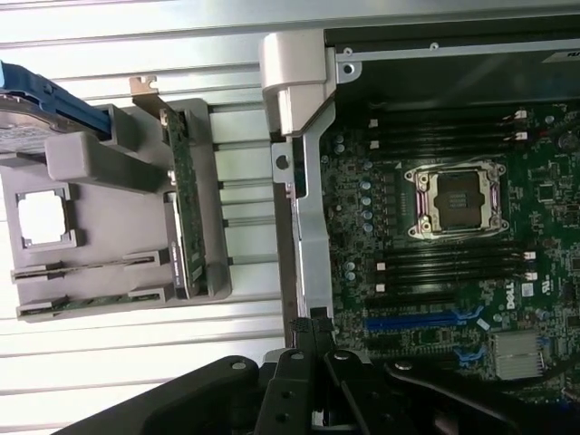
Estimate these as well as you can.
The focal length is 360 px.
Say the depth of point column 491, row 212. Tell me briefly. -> 35.2 centimetres, roughly.
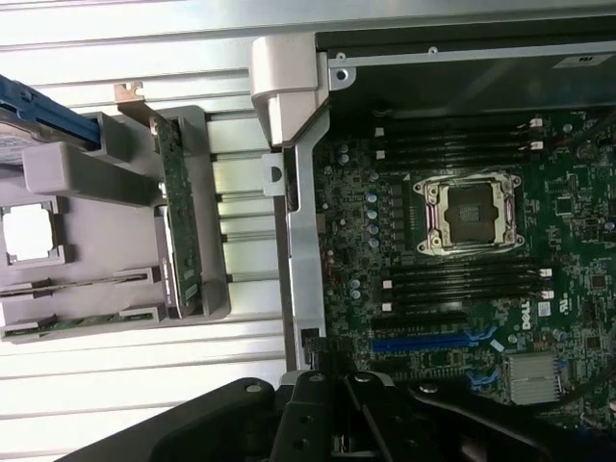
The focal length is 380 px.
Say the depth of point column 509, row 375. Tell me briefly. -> 35.4 centimetres, roughly.
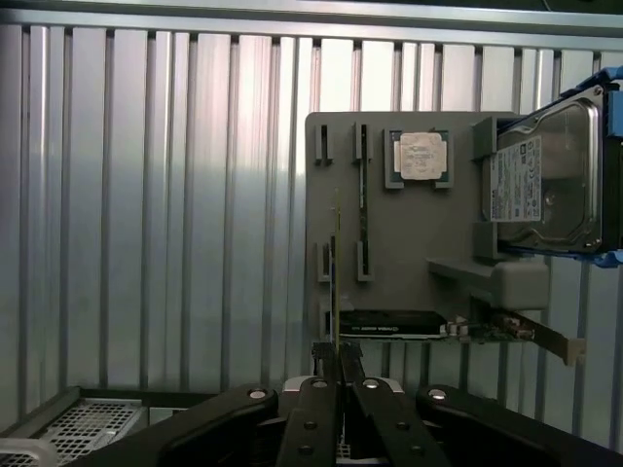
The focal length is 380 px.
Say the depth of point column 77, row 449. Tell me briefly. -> 28.8 centimetres, roughly.
